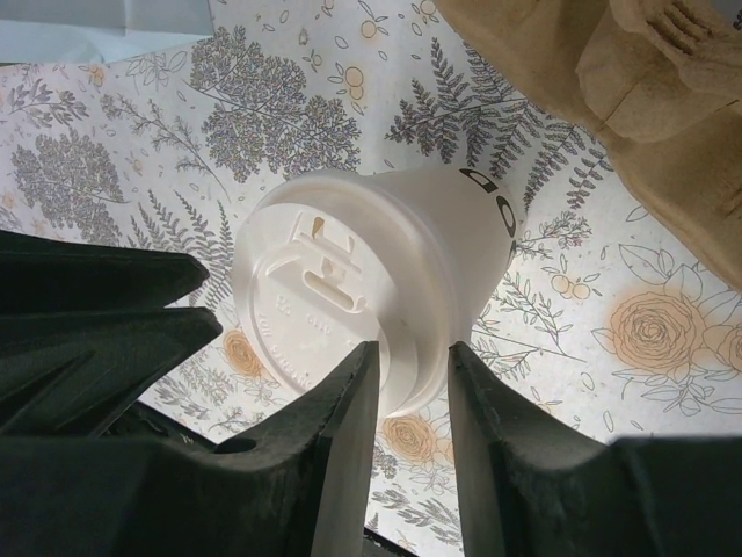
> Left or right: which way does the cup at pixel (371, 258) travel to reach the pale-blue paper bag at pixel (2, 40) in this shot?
left
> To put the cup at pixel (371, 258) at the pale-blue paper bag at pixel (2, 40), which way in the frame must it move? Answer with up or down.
up
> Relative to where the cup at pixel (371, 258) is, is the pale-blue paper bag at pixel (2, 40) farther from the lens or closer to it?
farther
